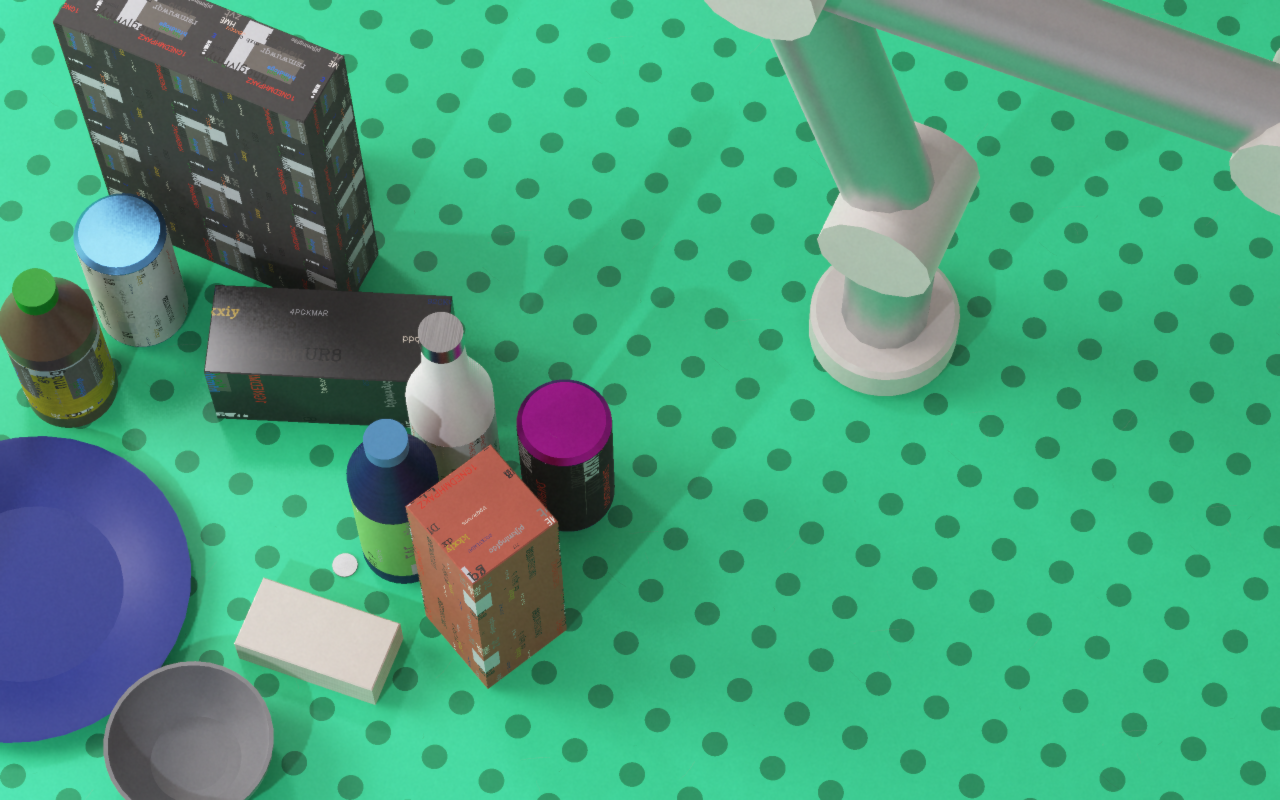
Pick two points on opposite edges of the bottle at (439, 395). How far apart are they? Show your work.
True span: about 5.9 cm
Edge pixels: (406, 401), (492, 388)
Span in pixels = sqrt((492 - 406)^2 + (401 - 388)^2) = 87 px
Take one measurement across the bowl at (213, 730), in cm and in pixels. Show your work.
True span: about 11.4 cm
Edge pixels: (105, 730), (272, 730)
Span in pixels = 272 - 105 = 167 px
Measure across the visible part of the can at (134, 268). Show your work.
True span: about 6.5 cm
Edge pixels: (88, 285), (174, 254)
Span in pixels = sqrt((174 - 88)^2 + (285 - 254)^2) = 91 px
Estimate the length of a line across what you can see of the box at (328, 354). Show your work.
True span: about 10.0 cm
Edge pixels: (325, 423), (331, 290)
Span in pixels = sqrt((331 - 325)^2 + (423 - 290)^2) = 133 px
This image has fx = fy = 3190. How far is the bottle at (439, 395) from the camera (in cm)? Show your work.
Depth = focal length * true span / span in pixels = 3190 * 5.9 / 87 = 216.3 cm
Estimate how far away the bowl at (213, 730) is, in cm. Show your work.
Depth = focal length * true span / span in pixels = 3190 * 11.4 / 167 = 217.8 cm
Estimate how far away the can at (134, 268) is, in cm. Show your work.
Depth = focal length * true span / span in pixels = 3190 * 6.5 / 91 = 227.9 cm
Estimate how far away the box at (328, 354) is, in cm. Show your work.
Depth = focal length * true span / span in pixels = 3190 * 10.0 / 133 = 239.8 cm
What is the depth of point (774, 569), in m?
2.27
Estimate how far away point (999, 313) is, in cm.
236.1
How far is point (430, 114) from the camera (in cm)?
243.8
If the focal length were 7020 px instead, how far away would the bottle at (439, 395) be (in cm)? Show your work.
Depth = focal length * true span / span in pixels = 7020 * 5.9 / 87 = 476.1 cm
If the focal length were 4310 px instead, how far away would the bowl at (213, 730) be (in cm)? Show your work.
Depth = focal length * true span / span in pixels = 4310 * 11.4 / 167 = 294.2 cm
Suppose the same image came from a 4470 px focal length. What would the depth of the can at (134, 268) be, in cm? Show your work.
Depth = focal length * true span / span in pixels = 4470 * 6.5 / 91 = 319.3 cm
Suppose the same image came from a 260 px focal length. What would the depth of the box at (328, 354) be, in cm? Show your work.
Depth = focal length * true span / span in pixels = 260 * 10.0 / 133 = 19.5 cm
